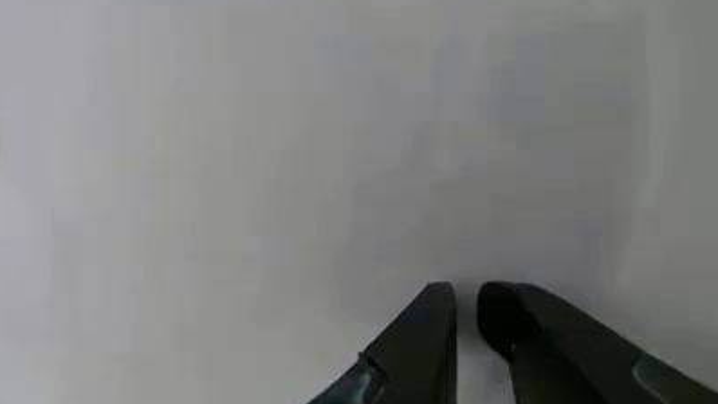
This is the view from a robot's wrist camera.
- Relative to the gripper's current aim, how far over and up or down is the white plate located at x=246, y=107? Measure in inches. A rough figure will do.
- 2 inches to the left, 1 inch up.
